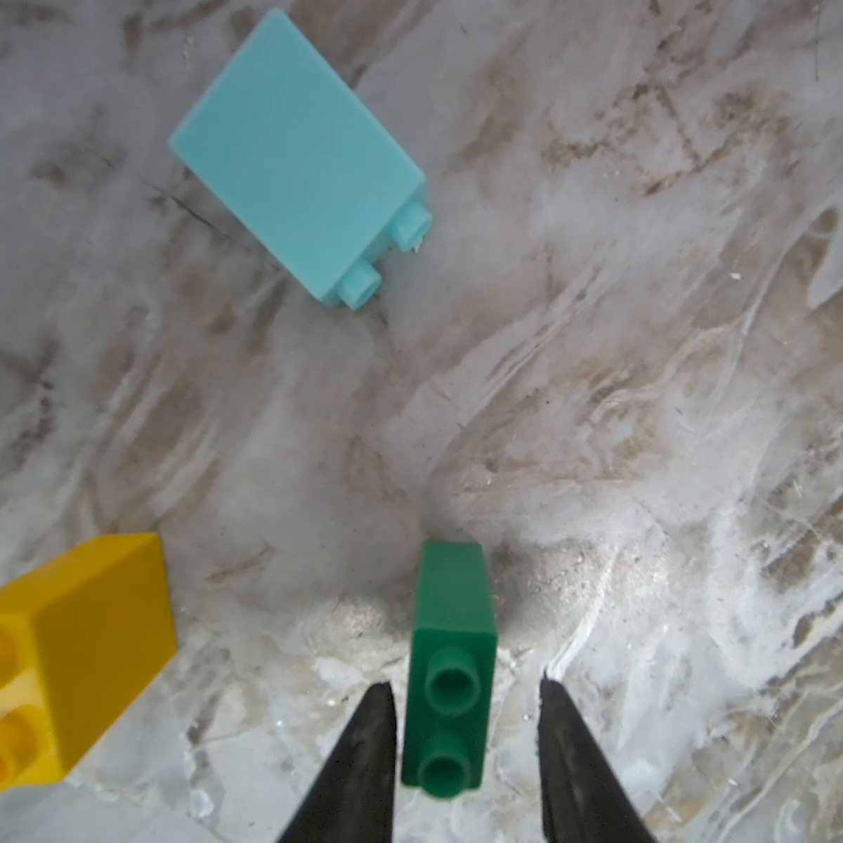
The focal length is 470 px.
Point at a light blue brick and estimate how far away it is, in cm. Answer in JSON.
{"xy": [288, 147], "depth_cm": 9.3}
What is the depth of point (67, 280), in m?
0.110
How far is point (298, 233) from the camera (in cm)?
9.6
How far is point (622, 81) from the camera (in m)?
0.109
